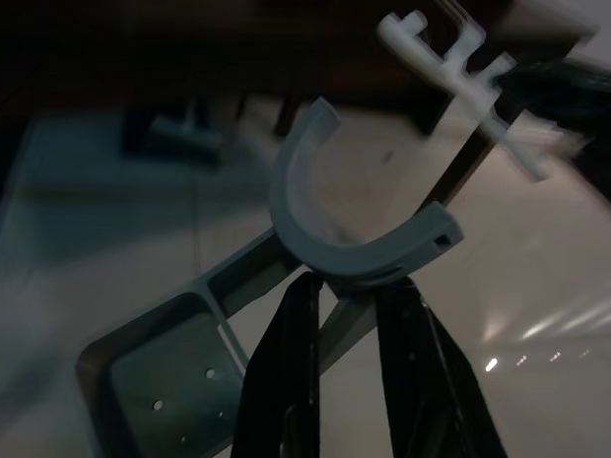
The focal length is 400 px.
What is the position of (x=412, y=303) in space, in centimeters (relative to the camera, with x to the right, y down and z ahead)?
(2.3, 1.6, 8.5)

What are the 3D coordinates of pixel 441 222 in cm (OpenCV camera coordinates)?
(2.8, -0.1, 8.2)

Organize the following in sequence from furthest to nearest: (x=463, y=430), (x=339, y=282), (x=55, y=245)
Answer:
(x=55, y=245) > (x=339, y=282) > (x=463, y=430)

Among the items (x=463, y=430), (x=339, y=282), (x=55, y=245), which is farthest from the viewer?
(x=55, y=245)

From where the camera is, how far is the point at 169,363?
0.400 feet

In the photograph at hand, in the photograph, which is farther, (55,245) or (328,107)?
(55,245)

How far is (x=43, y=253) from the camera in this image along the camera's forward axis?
817mm

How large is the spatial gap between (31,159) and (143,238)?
30.8 cm

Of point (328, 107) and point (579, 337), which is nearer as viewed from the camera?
point (328, 107)

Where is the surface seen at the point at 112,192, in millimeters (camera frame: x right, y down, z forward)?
(-419, -80, 866)

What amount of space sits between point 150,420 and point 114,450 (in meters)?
0.011

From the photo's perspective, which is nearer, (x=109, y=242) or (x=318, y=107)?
(x=318, y=107)

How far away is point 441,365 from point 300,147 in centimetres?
7.1

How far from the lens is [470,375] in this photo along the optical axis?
74mm

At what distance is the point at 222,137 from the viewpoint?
1.030 m

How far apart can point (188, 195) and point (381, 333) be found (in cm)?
86.7

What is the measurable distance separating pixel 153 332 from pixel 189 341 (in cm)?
1.1

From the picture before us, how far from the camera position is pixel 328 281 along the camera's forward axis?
0.096 m

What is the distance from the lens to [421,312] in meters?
0.083

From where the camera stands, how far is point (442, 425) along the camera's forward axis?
6.7cm

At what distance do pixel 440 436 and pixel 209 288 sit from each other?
7.8cm

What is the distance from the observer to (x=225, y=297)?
127 millimetres

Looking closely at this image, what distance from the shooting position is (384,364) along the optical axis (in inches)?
3.19
